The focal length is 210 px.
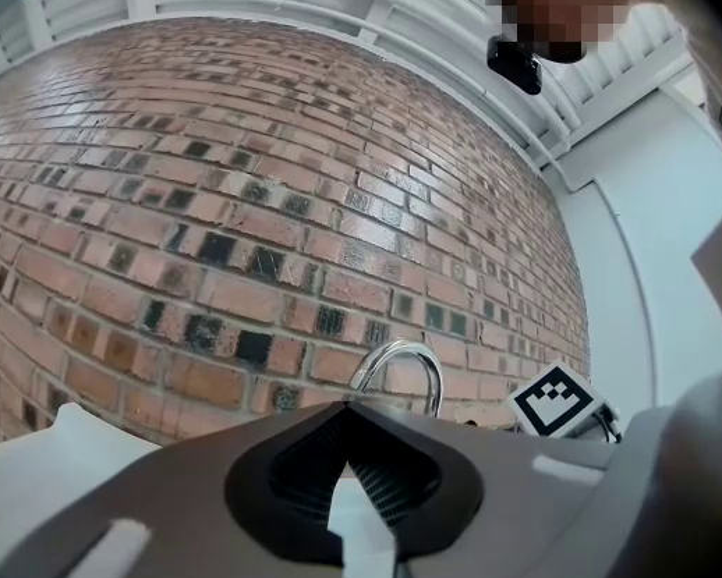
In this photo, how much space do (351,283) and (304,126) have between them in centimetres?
38.1

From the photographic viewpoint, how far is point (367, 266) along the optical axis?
1.185 ft

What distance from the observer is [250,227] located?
0.29 meters

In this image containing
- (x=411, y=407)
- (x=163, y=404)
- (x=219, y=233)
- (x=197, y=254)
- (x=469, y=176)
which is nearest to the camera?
(x=163, y=404)

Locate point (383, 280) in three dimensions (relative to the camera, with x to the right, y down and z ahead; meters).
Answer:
(0.040, -0.015, 0.368)

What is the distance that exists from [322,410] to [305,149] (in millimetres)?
462

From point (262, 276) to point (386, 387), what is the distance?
25.8 centimetres

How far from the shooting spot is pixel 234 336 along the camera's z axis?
0.805ft

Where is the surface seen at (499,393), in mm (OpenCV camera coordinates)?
(338, 244, 425)

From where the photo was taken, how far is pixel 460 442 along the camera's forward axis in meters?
0.06

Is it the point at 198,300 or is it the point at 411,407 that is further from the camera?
the point at 411,407

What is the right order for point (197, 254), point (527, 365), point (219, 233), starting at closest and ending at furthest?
1. point (197, 254)
2. point (219, 233)
3. point (527, 365)

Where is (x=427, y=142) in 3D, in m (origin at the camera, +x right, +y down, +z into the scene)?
(0.212, -0.460, 0.586)

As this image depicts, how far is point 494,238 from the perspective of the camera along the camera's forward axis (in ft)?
1.89

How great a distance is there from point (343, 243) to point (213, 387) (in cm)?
29.4

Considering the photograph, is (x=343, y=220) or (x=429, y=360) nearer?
(x=429, y=360)

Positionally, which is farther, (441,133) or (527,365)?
(441,133)

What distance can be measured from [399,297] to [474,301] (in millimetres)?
213

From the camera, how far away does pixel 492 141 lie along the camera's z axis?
3.080 ft

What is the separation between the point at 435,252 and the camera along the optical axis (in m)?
0.44

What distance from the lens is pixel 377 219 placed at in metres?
0.40

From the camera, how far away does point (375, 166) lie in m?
0.45

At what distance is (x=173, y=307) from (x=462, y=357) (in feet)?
1.66
